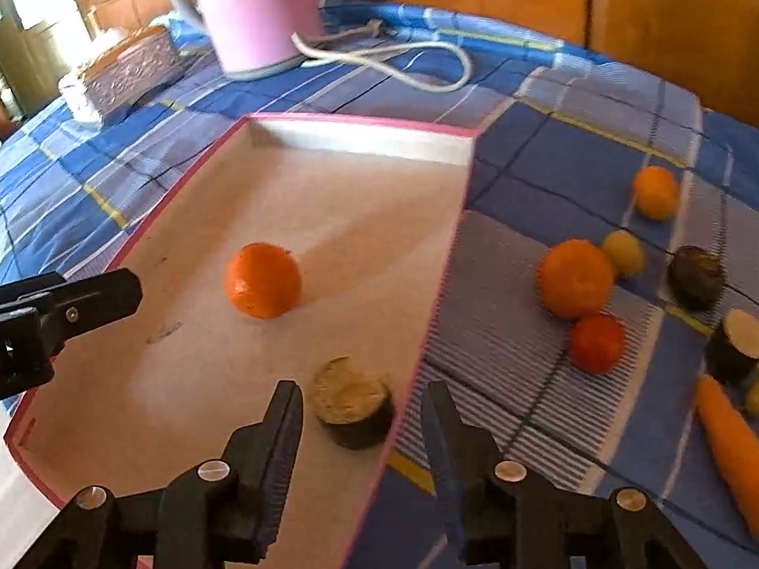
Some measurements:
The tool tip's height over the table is fifty-eight millimetres.
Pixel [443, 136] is twenty-seven millimetres above the table.
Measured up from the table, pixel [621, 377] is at zero millimetres.
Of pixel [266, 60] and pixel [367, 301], pixel [266, 60] is higher.
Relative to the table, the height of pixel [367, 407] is twenty-nine millimetres.
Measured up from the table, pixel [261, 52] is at thirty-three millimetres.
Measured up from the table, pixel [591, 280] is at twenty-six millimetres.
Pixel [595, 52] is twenty-three millimetres above the table.
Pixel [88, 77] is seventy-four millimetres above the table.
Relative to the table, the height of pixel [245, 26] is seventy millimetres.
